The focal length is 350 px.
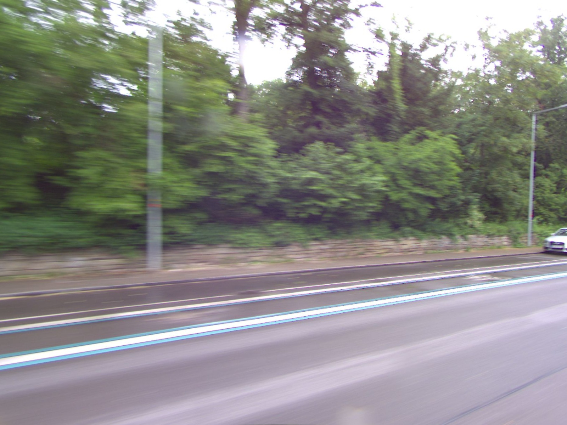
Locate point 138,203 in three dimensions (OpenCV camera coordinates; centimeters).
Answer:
(-423, -24, 1011)

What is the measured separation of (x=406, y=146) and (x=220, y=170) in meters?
9.93

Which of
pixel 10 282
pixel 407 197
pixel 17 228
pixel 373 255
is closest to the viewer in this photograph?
pixel 10 282

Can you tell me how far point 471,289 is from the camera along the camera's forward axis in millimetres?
7976

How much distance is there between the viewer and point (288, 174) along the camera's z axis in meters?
12.8

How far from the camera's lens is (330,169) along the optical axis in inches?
565

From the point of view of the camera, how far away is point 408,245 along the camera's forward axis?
17081 mm

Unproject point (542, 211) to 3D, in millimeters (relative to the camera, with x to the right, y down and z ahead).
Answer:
(18584, -57, 25300)

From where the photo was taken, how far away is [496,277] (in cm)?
966

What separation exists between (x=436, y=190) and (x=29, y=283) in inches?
637

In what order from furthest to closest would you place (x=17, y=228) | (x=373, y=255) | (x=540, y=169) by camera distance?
1. (x=540, y=169)
2. (x=373, y=255)
3. (x=17, y=228)

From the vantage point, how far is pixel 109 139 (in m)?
10.7

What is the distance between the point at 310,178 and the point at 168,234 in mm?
5488

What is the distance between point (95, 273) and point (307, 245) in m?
7.53

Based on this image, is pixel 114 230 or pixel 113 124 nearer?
pixel 114 230

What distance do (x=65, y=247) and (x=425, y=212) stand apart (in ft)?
58.1

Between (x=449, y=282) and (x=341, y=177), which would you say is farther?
(x=341, y=177)

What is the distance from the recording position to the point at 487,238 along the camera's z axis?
20691mm

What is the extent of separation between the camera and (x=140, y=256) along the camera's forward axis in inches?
418

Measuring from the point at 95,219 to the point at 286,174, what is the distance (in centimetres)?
676

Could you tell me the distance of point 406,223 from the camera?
1789 cm

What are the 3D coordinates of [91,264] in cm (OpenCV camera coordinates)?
(-549, 143, 989)
